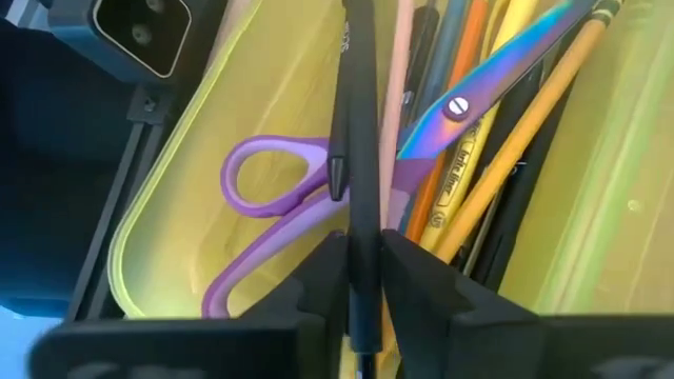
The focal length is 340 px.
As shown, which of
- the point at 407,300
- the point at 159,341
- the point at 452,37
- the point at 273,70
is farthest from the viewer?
the point at 273,70

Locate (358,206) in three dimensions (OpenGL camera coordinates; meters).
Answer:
(0.007, -0.005, -0.104)

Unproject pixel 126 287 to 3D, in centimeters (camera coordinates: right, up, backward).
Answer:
(-7.5, -3.5, -12.0)

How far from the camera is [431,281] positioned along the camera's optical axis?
2.72 inches

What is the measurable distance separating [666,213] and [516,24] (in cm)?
8.7

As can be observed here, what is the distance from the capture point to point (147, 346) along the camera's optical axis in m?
0.035

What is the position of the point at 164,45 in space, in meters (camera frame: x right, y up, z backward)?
(-0.079, 0.066, -0.155)

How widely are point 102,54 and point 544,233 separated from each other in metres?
0.188

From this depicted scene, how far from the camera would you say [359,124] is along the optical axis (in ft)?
0.359

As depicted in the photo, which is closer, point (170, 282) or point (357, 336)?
point (357, 336)

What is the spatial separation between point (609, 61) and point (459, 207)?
0.086 metres

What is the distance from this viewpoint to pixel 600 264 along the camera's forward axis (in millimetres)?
118

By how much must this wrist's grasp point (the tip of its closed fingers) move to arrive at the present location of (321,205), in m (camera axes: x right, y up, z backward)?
(-0.016, 0.013, -0.007)

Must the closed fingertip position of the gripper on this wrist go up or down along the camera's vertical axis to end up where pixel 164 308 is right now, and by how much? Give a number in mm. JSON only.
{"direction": "down", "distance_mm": 27}

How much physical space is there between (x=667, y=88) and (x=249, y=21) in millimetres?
162

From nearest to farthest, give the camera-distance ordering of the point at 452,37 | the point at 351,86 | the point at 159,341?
the point at 159,341 < the point at 351,86 < the point at 452,37

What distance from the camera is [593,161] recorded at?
12.4 centimetres

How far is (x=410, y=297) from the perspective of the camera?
76 millimetres

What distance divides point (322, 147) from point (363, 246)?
0.128 ft

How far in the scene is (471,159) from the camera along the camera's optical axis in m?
0.122

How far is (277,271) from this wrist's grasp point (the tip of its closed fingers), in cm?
4.5

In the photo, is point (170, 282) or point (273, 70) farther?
point (273, 70)

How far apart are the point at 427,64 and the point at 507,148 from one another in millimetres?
47

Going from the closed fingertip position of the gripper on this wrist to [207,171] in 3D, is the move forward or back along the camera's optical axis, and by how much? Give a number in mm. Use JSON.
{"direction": "forward", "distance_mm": 40}

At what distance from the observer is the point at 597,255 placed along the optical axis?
11.8cm

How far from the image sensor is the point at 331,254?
3.24 inches

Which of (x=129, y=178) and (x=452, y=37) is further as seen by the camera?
(x=129, y=178)
